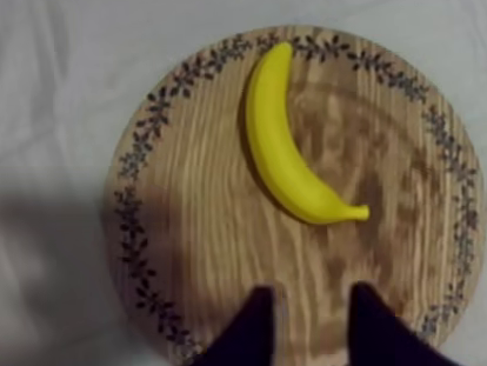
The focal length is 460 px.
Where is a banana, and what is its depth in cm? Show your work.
Location: (282, 146)
Opposite edges: (254, 68), (328, 222)
Size in the image = sqrt((328 - 254)**2 + (222 - 68)**2) = 171 px
Actual size ~ 14.6 cm
Distance from the camera = focal length * actual size / size in the image = 460 * 14.6 / 171 = 39.3 cm
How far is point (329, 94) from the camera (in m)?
0.411
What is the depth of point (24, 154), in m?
0.364
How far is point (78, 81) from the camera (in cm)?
38.2
